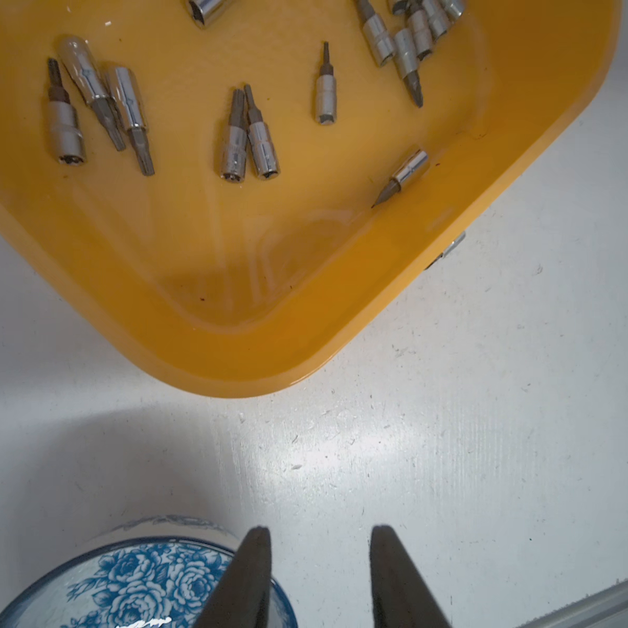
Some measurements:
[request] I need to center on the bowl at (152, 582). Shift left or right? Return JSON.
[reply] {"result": "left"}
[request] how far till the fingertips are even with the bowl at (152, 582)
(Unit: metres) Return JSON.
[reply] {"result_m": 0.030}
